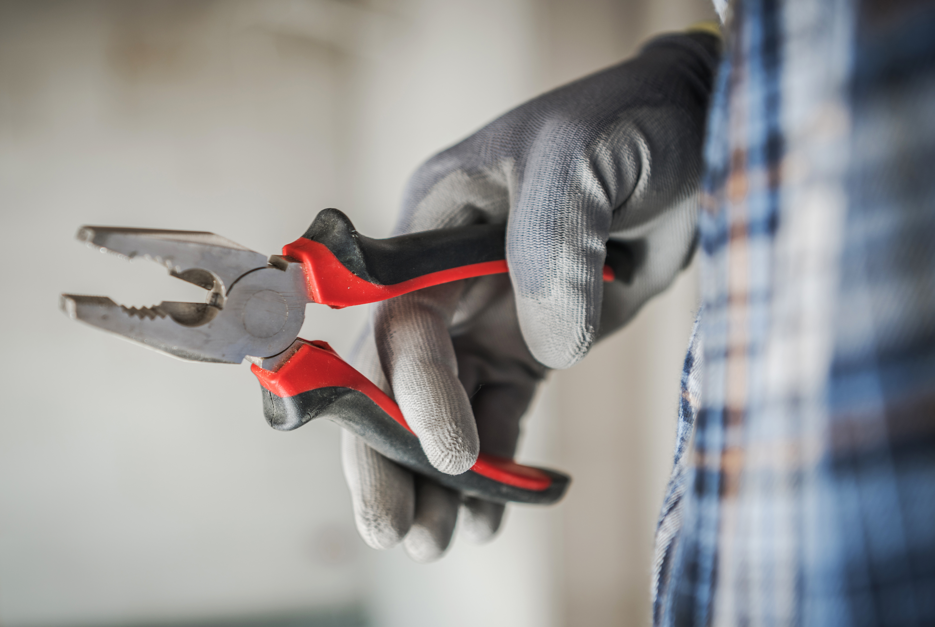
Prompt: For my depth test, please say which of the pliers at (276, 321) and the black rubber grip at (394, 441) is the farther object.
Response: The black rubber grip.

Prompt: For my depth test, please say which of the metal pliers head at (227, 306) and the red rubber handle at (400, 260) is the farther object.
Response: The red rubber handle.

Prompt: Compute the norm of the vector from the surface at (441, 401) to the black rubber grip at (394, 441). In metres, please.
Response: 0.024 metres.

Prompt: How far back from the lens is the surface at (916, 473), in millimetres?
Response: 113 millimetres.

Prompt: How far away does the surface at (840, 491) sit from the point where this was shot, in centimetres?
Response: 11.7 centimetres.

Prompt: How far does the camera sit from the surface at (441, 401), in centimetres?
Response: 20.7 centimetres.

